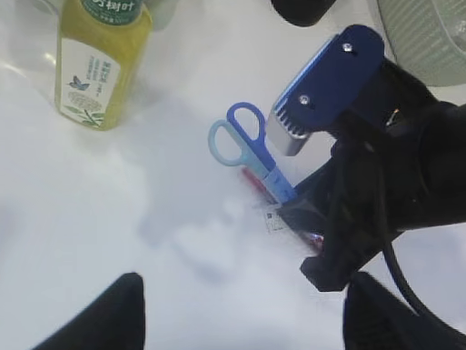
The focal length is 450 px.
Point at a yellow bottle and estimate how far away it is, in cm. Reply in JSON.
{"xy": [106, 22], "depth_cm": 30.5}
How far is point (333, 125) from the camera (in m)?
0.248
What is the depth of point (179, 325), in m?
0.405
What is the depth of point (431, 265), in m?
0.538
